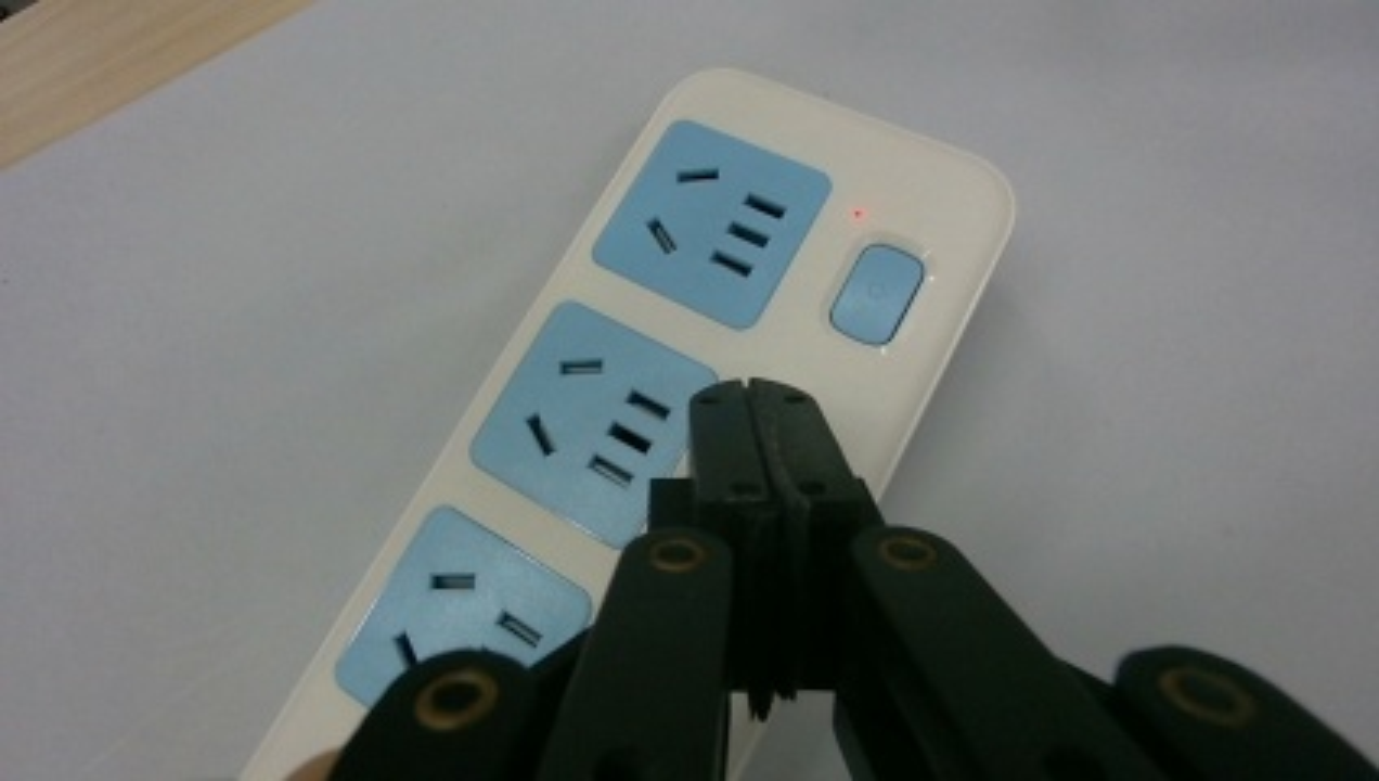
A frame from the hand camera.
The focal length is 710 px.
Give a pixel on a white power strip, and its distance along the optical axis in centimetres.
(538, 473), 12 cm

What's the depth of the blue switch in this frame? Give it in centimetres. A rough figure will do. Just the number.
12

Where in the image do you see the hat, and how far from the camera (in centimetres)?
not in this picture

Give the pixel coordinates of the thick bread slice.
no thick bread slice visible

